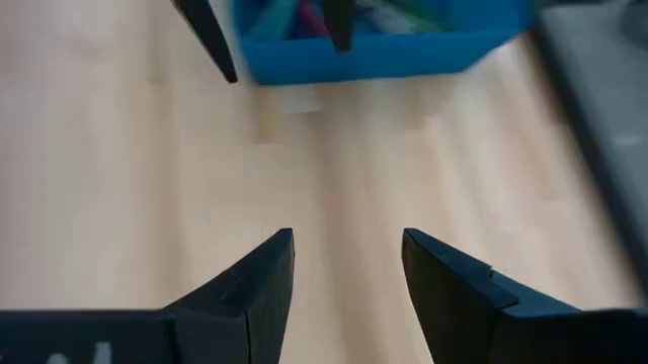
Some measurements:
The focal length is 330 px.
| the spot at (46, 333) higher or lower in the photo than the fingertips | Lower. |
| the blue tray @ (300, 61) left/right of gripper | Left. |
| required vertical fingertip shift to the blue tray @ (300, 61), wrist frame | Up 56 mm. |
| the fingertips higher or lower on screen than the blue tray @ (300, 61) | Lower. |
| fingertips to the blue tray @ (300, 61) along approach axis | 199 mm. |
